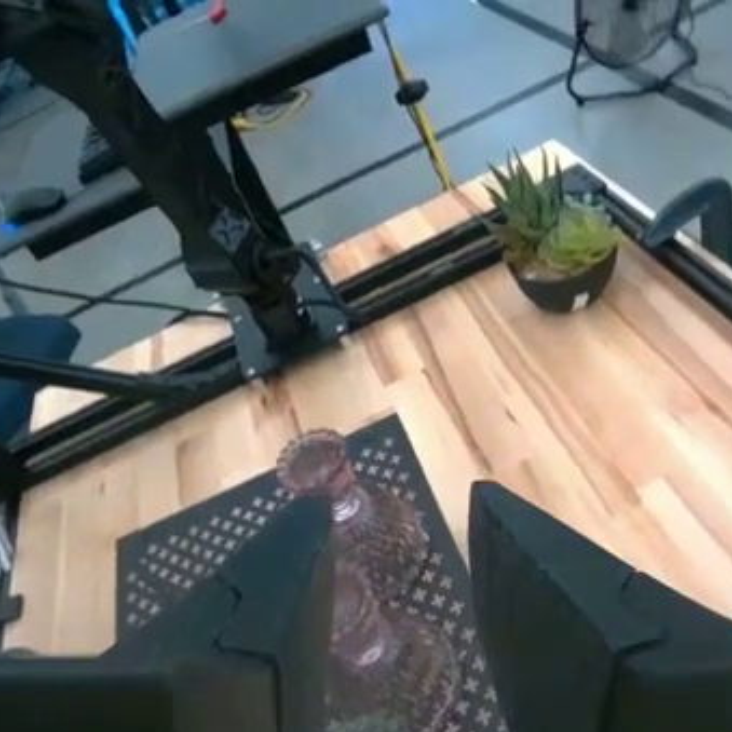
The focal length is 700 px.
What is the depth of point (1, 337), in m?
2.081
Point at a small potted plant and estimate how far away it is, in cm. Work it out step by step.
Location: (553, 229)
Edges: (497, 185), (602, 290)
Size in the image = √((602 - 497)² + (290 - 185)²) = 148 px
True size ≈ 14.3 cm
Depth = focal length · true size / size in the image = 700 · 14.3 / 148 = 67.6 cm
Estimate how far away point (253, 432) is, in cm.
73.0
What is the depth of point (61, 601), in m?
0.670
